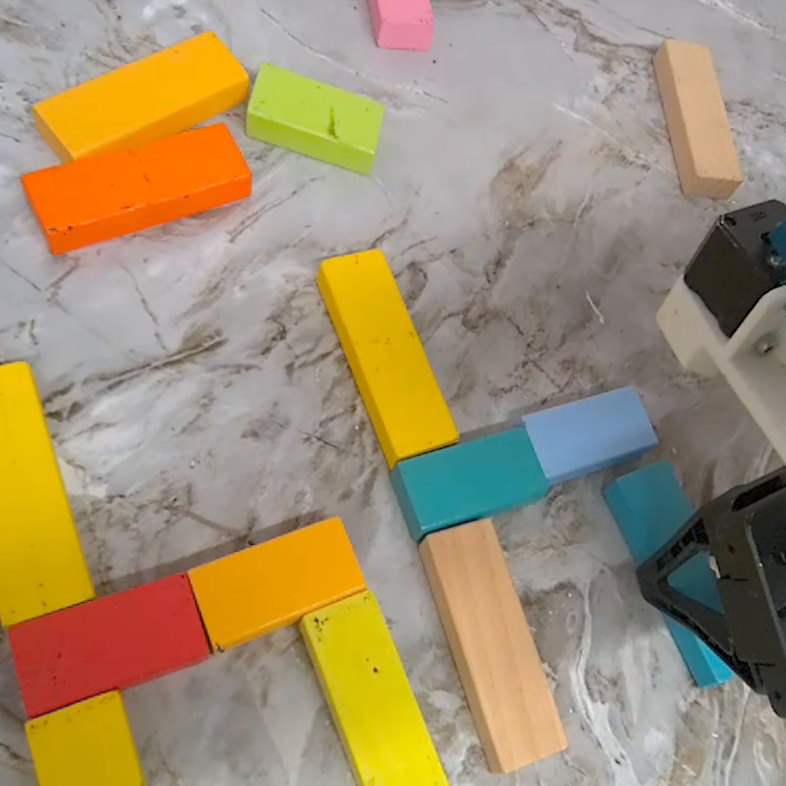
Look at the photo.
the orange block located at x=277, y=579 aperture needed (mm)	30
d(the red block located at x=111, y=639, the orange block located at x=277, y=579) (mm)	59
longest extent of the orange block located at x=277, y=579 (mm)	59
